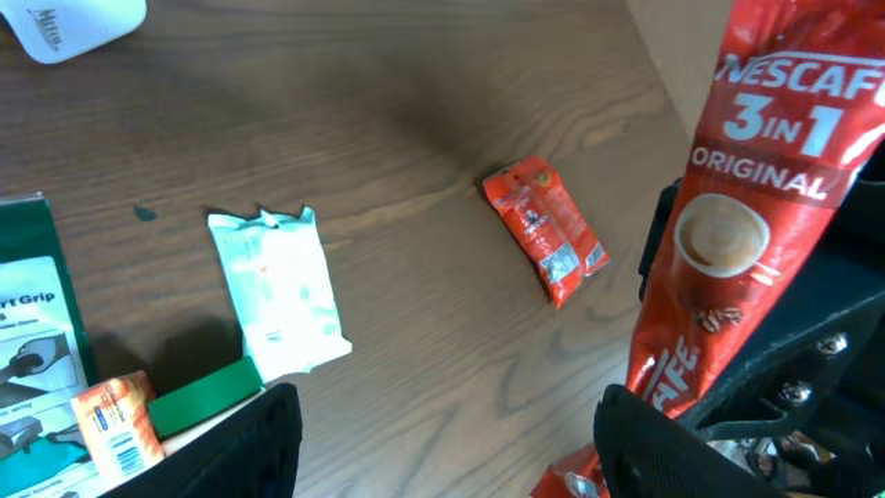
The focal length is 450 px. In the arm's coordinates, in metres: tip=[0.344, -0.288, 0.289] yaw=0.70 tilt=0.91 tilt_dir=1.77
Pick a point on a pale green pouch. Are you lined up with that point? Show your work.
Pale green pouch: at (268, 246)
Spot straight below the gripper: (236, 396)
Gap right in the picture ≈ 0.004 m
Gap up in the picture ≈ 0.110 m
Picture right, in the arm's axes = (cos(yaw), sin(yaw)) = (cos(0.70), sin(0.70)) = (0.765, 0.644)
Picture up, in the arm's axes = (-sin(yaw), cos(yaw)) = (-0.644, 0.765)
Move = gap right × picture right + gap up × picture up = 0.004 × (0.765, 0.644) + 0.110 × (-0.644, 0.765) = (-0.068, 0.087) m
New position = tip + move = (0.344, -0.288) + (-0.068, 0.087) = (0.276, -0.201) m
Distance to move = √((-0.068)² + 0.087²) = 0.110 m
Lined up (within 0.02 m)? 0.110 ≥ 0.02, so no
